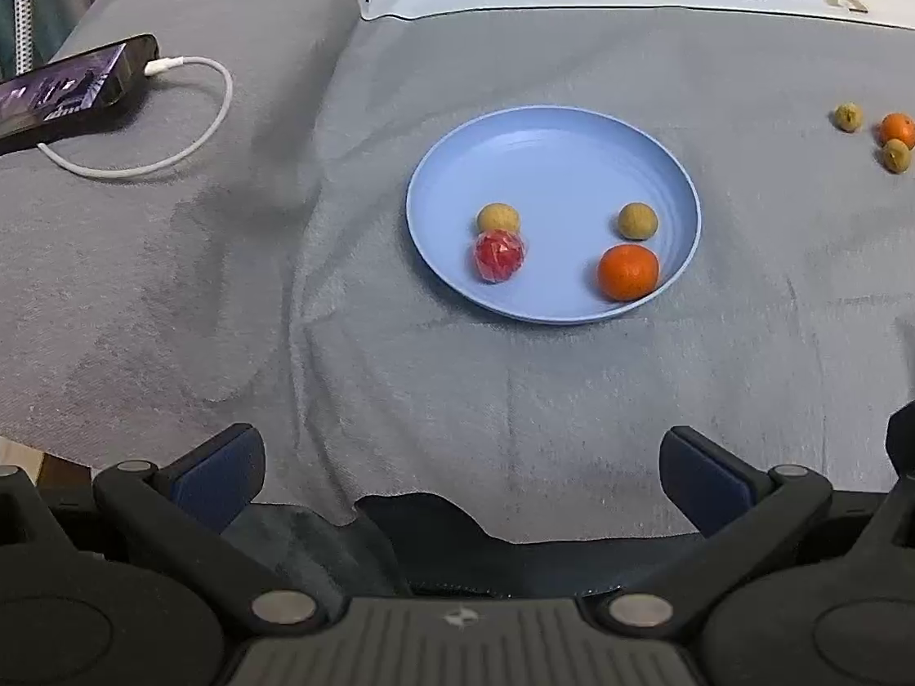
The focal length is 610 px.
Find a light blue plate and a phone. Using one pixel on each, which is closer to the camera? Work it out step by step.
Light blue plate: pixel (550, 148), depth ≈ 45.4 cm
Phone: pixel (47, 103), depth ≈ 27.1 cm
Depths: 27.1 < 45.4
Closer to the camera: phone
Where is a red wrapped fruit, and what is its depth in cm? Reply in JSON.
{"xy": [501, 256], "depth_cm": 37.5}
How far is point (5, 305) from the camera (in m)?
0.212
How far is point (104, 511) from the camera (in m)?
0.080
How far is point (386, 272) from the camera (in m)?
0.397
